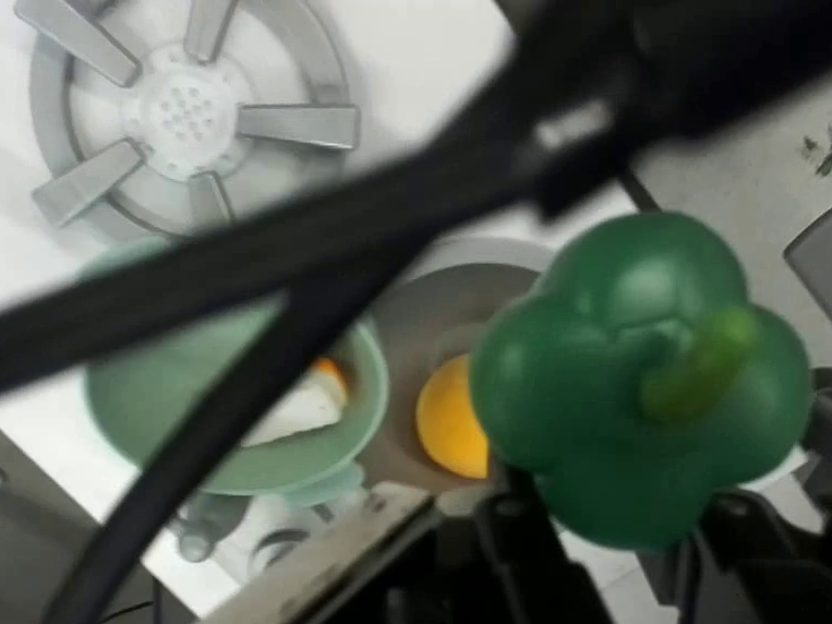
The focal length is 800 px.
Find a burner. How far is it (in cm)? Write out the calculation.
Location: (196, 116)
Opposite edges: (34, 121), (358, 121)
Size in the image = 358 − 34 = 324 px
Actual size ≈ 13.6 cm
Depth = focal length × actual size / size in the image = 800 × 13.6 / 324 = 33.6 cm
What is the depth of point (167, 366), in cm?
37.7
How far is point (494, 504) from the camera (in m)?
0.129
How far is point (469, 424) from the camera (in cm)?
39.1
